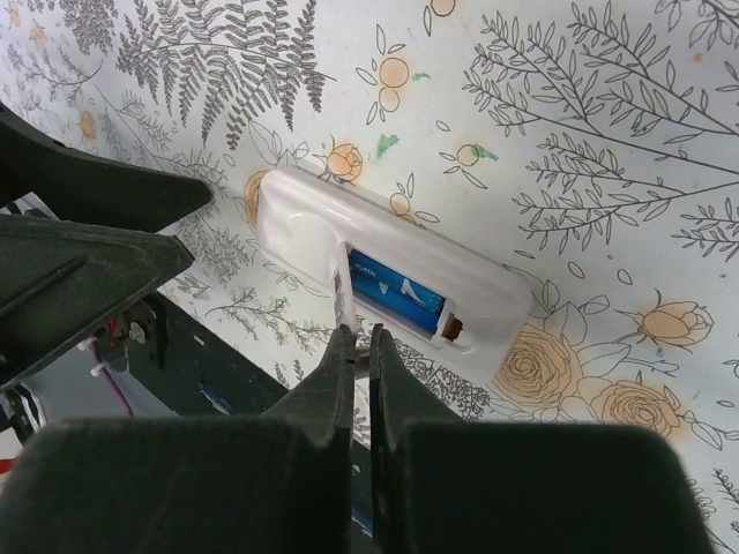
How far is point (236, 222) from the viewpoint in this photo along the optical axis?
0.846 ft

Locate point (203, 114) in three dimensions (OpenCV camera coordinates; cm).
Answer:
(-8.9, -8.9, 24.1)

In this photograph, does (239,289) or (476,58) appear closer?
(476,58)

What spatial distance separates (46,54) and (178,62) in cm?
14.4

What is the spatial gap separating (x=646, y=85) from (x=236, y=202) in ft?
0.65

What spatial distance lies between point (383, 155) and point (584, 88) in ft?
0.26

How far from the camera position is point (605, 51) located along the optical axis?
0.13 metres

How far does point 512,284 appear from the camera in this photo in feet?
0.55

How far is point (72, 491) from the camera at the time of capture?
0.100ft

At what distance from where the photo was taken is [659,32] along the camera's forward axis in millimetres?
125

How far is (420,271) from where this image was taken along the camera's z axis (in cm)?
17.4

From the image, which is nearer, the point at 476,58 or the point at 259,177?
the point at 476,58

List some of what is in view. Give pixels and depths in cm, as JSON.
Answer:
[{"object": "thin white back cover", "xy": [344, 298], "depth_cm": 15.8}]

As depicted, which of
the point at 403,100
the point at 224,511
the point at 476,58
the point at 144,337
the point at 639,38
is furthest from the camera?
the point at 144,337

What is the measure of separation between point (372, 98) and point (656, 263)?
0.12 metres

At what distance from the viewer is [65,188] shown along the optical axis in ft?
0.78

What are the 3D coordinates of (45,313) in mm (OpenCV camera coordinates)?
(-119, 12, 165)

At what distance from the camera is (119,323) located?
393 millimetres
